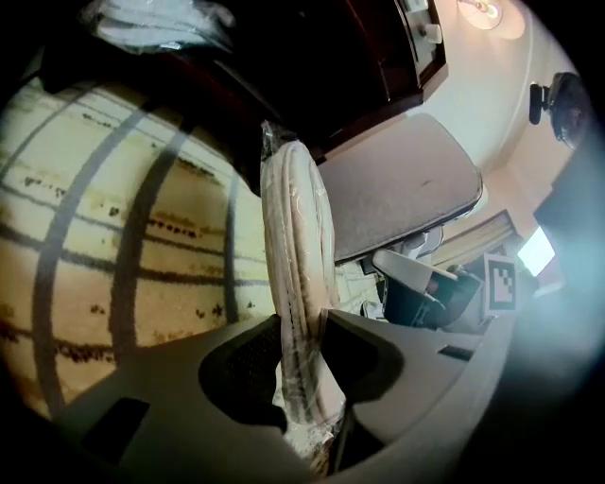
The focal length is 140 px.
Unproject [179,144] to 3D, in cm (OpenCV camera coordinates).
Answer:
(-19.6, -15.4, 16.7)

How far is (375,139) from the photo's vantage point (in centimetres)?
54.7

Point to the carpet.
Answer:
(113,236)

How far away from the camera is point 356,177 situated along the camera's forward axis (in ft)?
1.77

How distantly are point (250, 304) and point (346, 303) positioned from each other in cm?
43.5

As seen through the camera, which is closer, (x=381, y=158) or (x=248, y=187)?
(x=248, y=187)

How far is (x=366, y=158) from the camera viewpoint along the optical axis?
543 millimetres

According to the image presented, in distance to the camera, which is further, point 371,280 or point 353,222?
point 371,280

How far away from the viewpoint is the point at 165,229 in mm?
131

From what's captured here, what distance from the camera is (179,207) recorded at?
152 millimetres

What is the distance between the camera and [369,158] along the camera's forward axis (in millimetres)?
535

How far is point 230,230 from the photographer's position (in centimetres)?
21.2

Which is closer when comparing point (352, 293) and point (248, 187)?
point (248, 187)

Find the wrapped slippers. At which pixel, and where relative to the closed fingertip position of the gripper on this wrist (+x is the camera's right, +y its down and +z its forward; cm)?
(297, 227), offset (-1.0, -6.1, -0.9)

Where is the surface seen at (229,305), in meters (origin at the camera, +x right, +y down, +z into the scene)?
(-0.091, 0.088, 0.166)

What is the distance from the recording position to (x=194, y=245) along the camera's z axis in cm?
15.7

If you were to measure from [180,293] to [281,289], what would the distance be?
0.400 feet

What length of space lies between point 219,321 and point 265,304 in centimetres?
7.9

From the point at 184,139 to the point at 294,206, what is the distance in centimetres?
25.3
